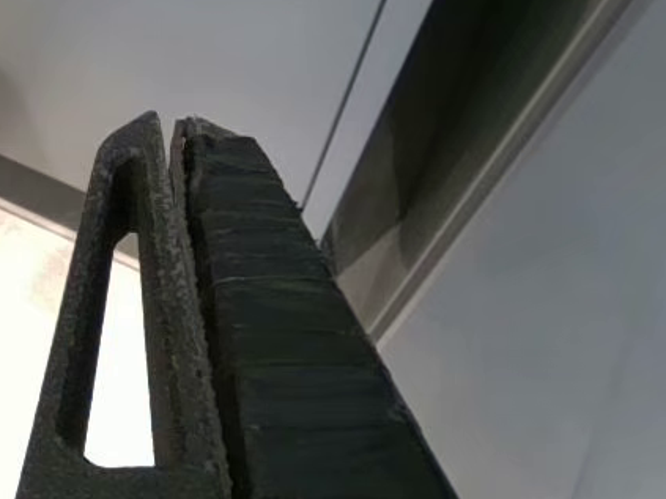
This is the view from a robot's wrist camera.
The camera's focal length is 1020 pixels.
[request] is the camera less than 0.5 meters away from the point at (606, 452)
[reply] No.
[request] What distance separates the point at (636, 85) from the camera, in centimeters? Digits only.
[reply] 35.8
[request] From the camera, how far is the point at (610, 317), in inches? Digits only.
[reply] 19.7
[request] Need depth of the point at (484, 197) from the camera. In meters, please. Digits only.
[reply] 0.457
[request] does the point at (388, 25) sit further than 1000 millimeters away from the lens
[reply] No.
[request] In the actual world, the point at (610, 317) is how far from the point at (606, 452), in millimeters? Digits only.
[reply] 166
